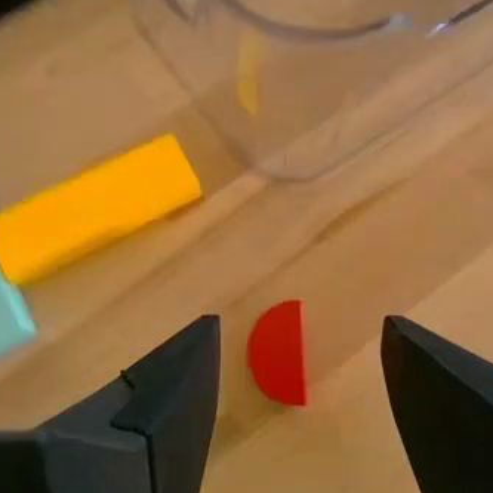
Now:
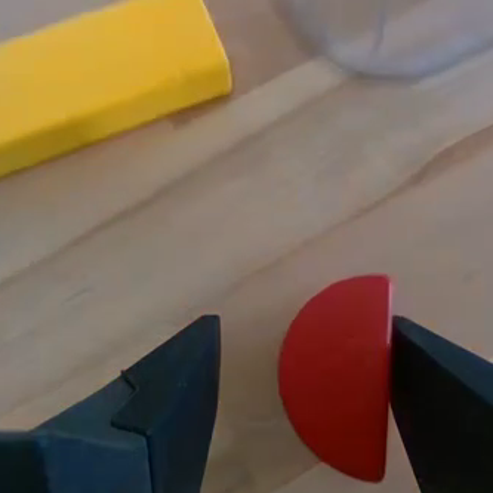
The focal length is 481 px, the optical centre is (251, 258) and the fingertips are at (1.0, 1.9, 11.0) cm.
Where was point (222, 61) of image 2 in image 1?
[195, 184]
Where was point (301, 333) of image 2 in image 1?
[253, 340]
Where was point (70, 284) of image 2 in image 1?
[114, 327]
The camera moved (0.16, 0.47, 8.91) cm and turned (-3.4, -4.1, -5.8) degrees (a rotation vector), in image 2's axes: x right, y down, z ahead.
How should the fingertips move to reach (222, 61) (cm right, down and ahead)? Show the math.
Same point in image 1: (195, 184)
Lens distortion: small
Corrected for the turn = (195, 184) rotated by (3.4, 4.1, 5.8) degrees = (238, 151)
Parallax in y = 151 - 61 = 90 px
Pixels from centre = 151 - 258 = -107 px
Depth = (focal length · move down - pixels from centre · move ahead) / parallax = (481 · 0.47 - (-107) · 8.91) / 90 = (226.07 - (-953.37)) / 90 = 1179.44 / 90 = 13.1 cm
Right of the camera = (x - centre x) · depth / focal length = (222 - 251) · 13.1 / 481 = -0.8 cm
Down from the camera = (y - centre y) · depth / focal length = (61 - 258) · 13.1 / 481 = -5.4 cm
From the fingertips = (right, down, depth) - fingertips = (-0.8, -5.4, 13.1) - (1.0, 1.9, 11.0) = (-1.8, -7.3, 2.1) cm
Between the fingers? no
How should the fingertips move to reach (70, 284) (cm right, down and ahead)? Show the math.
Same point in image 1: (114, 327)
Lens distortion: small
Corrected for the turn = (114, 327) rotated by (3.4, 4.1, 5.8) degrees = (147, 285)
Parallax in x = 147 - 70 = 77 px
Pixels from centre = 147 - 251 = -104 px
Depth = (focal length · move right - pixels from centre · move ahead) / parallax = (481 · 0.16 - (-104) · 8.91) / 77 = (76.96 - (-926.64)) / 77 = 1003.6 / 77 = 13.0 cm
Right of the camera = (x - centre x) · depth / focal length = (70 - 251) · 13.0 / 481 = -4.9 cm
Down from the camera = (y - centre y) · depth / focal length = (284 - 258) · 13.0 / 481 = 0.7 cm
From the fingertips = (right, down, depth) - fingertips = (-4.9, 0.7, 13.0) - (1.0, 1.9, 11.0) = (-5.9, -1.2, 2.0) cm
Between the fingers? no
